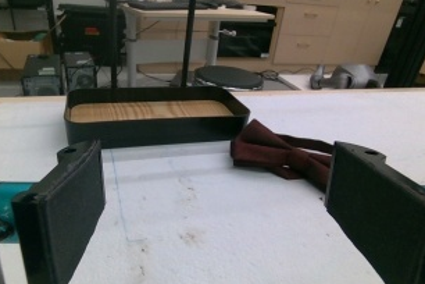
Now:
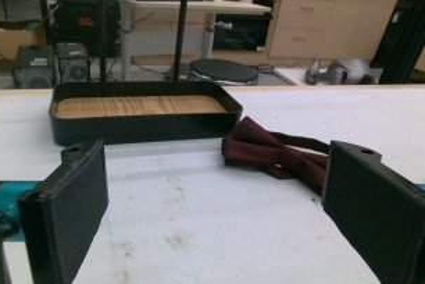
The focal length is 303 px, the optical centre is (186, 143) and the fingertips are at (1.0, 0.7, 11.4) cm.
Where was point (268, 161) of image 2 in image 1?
[276, 162]
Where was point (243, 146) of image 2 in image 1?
[251, 148]
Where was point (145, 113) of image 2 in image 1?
[155, 117]
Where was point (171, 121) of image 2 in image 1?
[180, 125]
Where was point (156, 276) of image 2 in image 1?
[171, 270]
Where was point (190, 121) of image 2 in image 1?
[199, 125]
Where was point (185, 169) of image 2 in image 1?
[195, 170]
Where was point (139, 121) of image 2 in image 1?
[150, 125]
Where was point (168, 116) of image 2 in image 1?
[178, 120]
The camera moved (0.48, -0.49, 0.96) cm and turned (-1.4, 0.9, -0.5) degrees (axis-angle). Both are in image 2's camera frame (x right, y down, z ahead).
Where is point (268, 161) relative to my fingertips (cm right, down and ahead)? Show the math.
Match in image 1: (276, 162)
Lens distortion: small
Corrected for the turn = (276, 162) rotated by (1.4, -0.9, 0.5) degrees = (271, 155)
Disparity in y = 155 - 161 = -6 px, too small to triangulate
Depth by eye: about 27.8 cm
Right of the camera = (x - centre x) * depth / focal length = (268 - 186) * 27.8 / 303 = 7.5 cm
Down from the camera = (y - centre y) * depth / focal length = (161 - 143) * 27.8 / 303 = 1.7 cm
From the fingertips = (right, down, depth) - fingertips = (7.5, 1.7, 27.8) - (1.0, 0.7, 11.4) = (6.5, 1.0, 16.4) cm
Would closing now pinch that exact spot? no
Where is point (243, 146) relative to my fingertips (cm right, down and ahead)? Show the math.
Match in image 1: (251, 148)
Lens distortion: small
Corrected for the turn = (251, 148) rotated by (1.4, -0.9, 0.5) degrees = (246, 141)
Disparity in y = 141 - 146 = -5 px, too small to triangulate
Depth by eye: about 28.2 cm
Right of the camera = (x - centre x) * depth / focal length = (243 - 186) * 28.2 / 303 = 5.3 cm
Down from the camera = (y - centre y) * depth / focal length = (146 - 143) * 28.2 / 303 = 0.3 cm
From the fingertips = (right, down, depth) - fingertips = (5.3, 0.3, 28.2) - (1.0, 0.7, 11.4) = (4.3, -0.4, 16.8) cm
Would closing now pinch that exact spot? no
